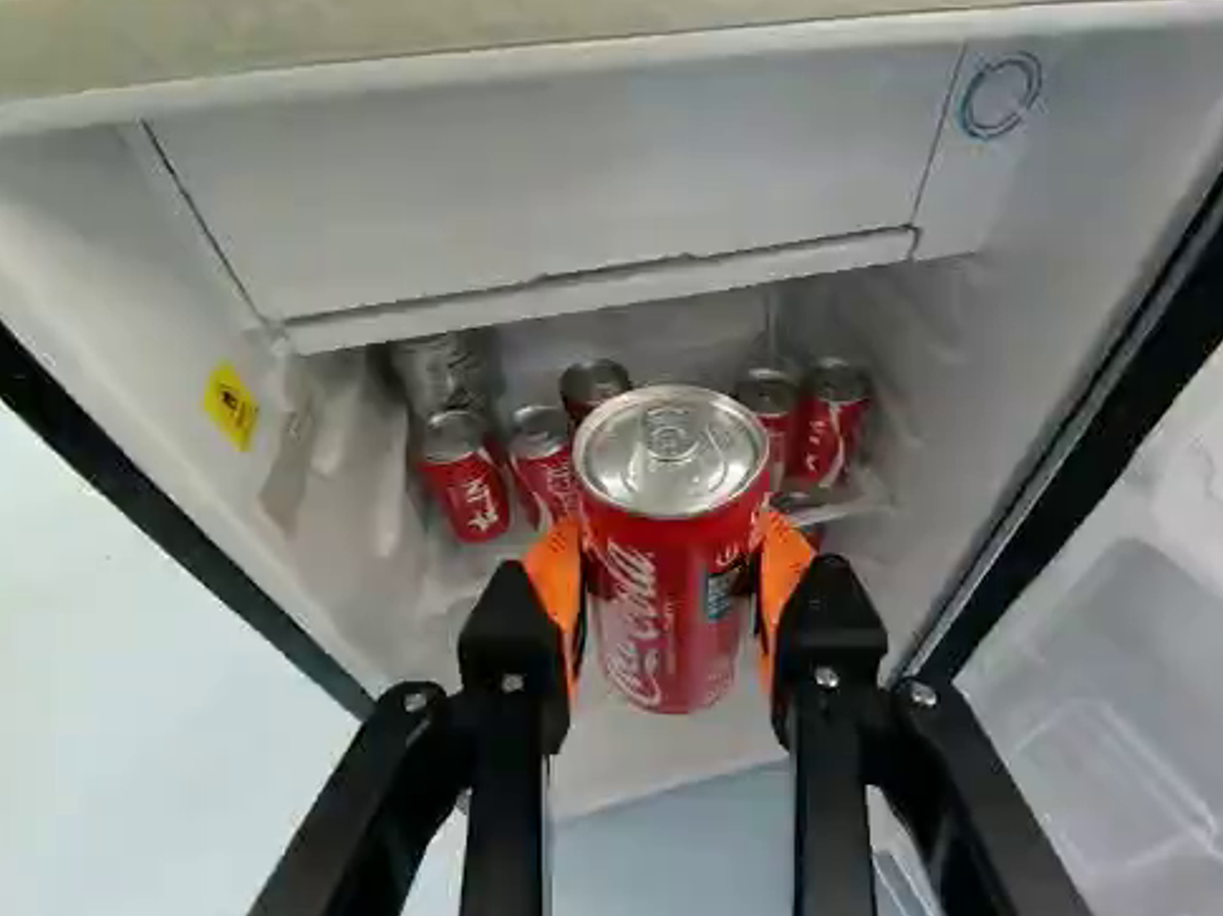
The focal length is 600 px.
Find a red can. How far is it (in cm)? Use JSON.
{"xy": [669, 566], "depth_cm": 16.0}
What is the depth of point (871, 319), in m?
0.490
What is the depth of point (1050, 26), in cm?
18.1
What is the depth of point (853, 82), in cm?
26.0
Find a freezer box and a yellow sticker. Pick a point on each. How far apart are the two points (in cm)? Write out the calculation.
Freezer box: at (573, 208), depth ≈ 26.8 cm
Yellow sticker: at (233, 405), depth ≈ 25.4 cm
Offset in the image plane ≈ 16.8 cm
Depth offset = 26.8 - 25.4 = 1.4 cm
Distance = √(offset in the image plane² + depth offset²) = √(16.8² + 1.4²) = 16.9 cm
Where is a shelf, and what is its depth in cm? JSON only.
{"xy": [856, 495], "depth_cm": 52.3}
